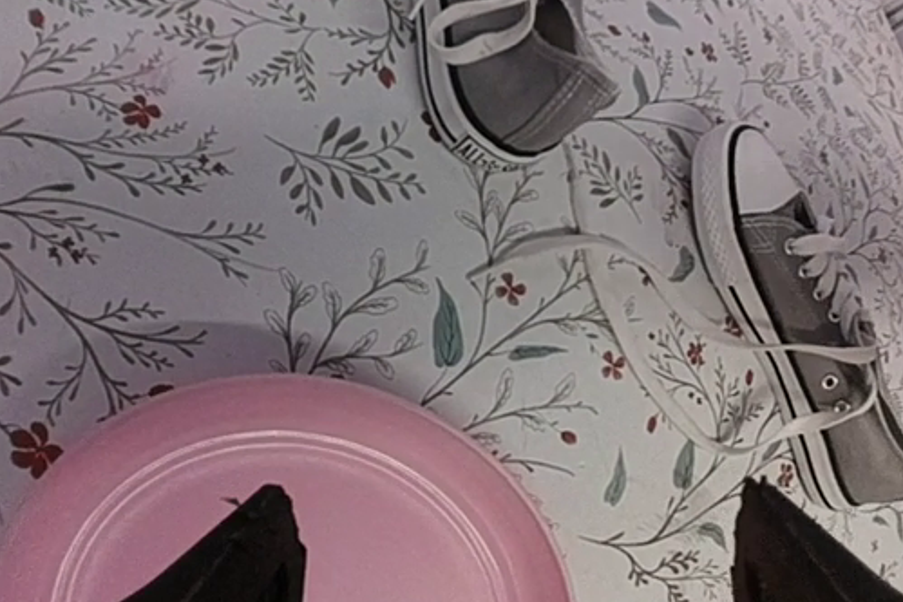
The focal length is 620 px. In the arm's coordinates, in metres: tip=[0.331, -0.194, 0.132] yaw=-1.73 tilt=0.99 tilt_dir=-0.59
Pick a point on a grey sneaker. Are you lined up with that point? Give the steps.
Grey sneaker: at (768, 253)
Spot straight below the gripper: (326, 488)
Gap right in the picture ≈ 0.212 m
Gap up in the picture ≈ 0.112 m
Picture right, in the arm's axes = (cos(yaw), sin(yaw)) = (cos(-1.73), sin(-1.73)) = (-0.159, -0.987)
Picture up, in the arm's axes = (-sin(yaw), cos(yaw)) = (0.987, -0.159)
Move = gap right × picture right + gap up × picture up = 0.212 × (-0.159, -0.987) + 0.112 × (0.987, -0.159) = (0.077, -0.227) m
Goal = tip + move = (0.331, -0.194) + (0.077, -0.227) = (0.408, -0.421) m
Distance to move = √(0.077² + (-0.227)²) = 0.240 m
Lined up (within 0.02 m)? 0.240 ≥ 0.02, so no
